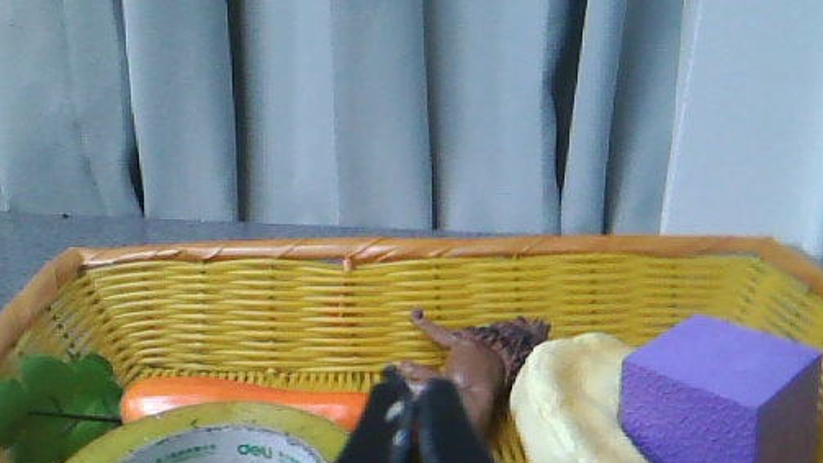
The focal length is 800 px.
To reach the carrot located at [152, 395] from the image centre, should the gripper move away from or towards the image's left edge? Towards
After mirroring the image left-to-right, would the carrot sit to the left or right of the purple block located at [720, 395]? Right
